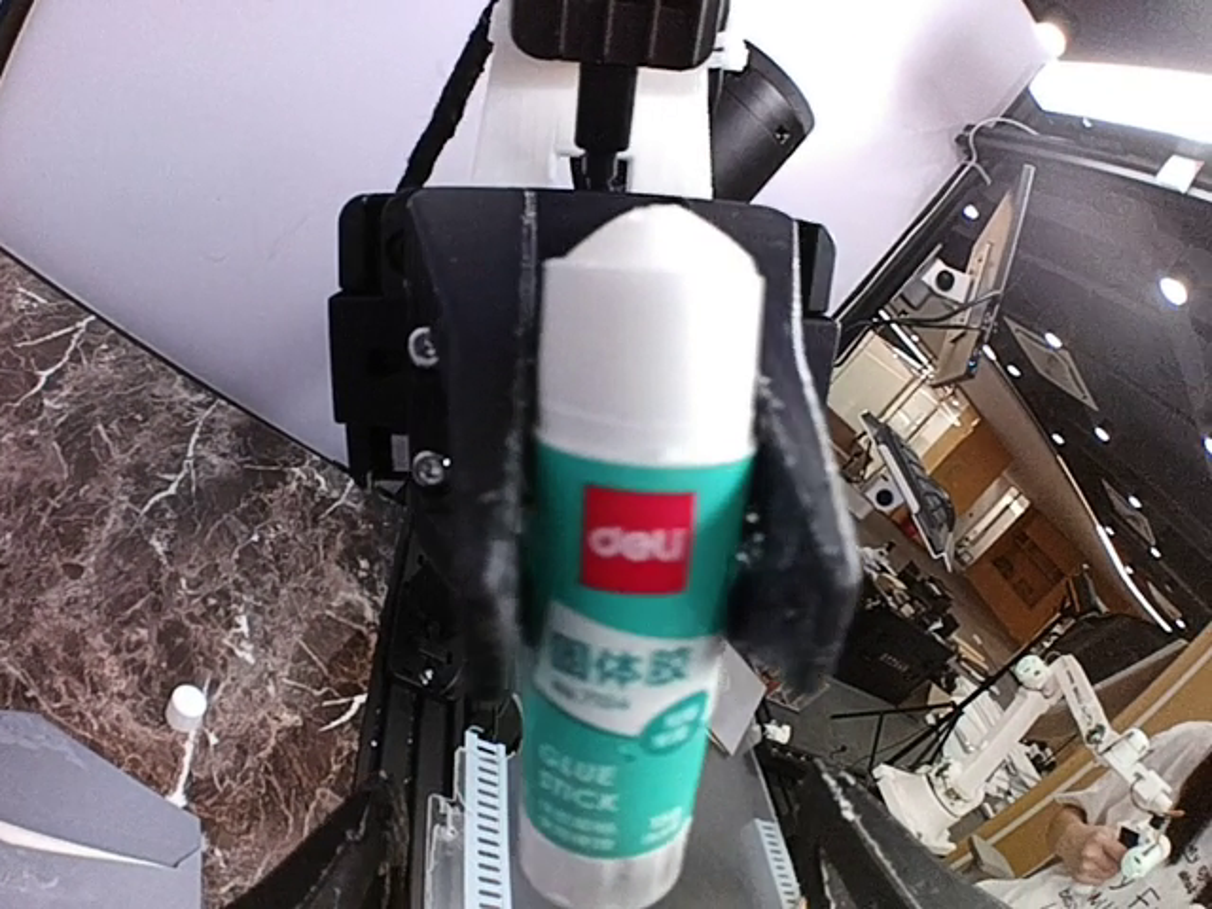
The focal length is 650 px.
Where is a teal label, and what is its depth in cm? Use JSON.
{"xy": [633, 544], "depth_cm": 5.7}
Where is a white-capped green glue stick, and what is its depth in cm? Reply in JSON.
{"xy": [650, 332], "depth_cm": 5.3}
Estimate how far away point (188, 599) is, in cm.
40.7
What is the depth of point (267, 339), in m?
0.646
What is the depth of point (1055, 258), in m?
3.218
